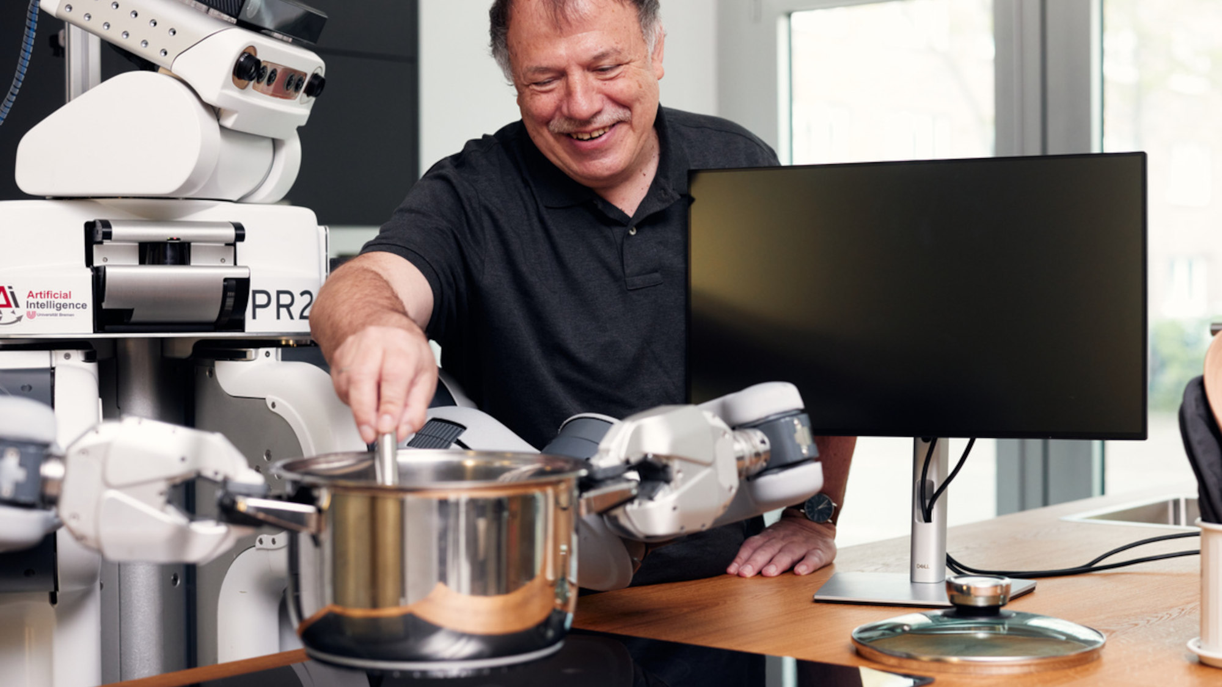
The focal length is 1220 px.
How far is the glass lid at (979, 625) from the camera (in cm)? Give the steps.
Opposite edges: (852, 636), (1104, 636)
Actual size ≈ 20.6 cm
Size in the image = 1104 - 852 = 252 px
Distance = focal length × actual size / size in the image = 1220 × 20.6 / 252 = 99.7 cm
